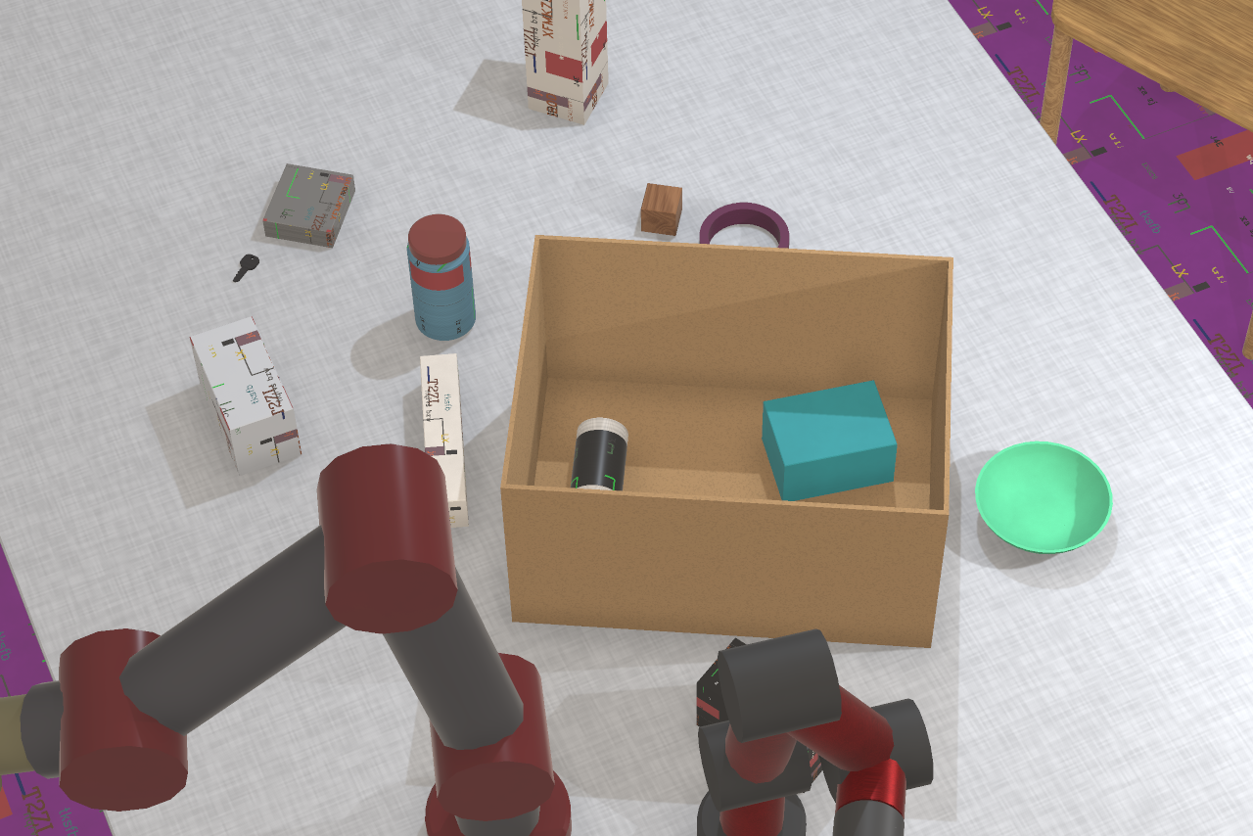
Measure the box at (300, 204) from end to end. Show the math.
True size ≈ 8.2 cm
Edge pixels: (272, 199), (346, 212)
Size in pixels = √((346 - 272)² + (212 - 199)²) = 75 px
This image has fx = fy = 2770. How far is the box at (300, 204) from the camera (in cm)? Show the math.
Depth = focal length · true size / size in pixels = 2770 · 8.2 / 75 = 302.9 cm
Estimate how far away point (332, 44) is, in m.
3.125
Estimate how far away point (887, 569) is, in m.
2.529
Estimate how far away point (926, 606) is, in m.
2.572
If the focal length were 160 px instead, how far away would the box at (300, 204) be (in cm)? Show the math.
Depth = focal length · true size / size in pixels = 160 · 8.2 / 75 = 17.5 cm
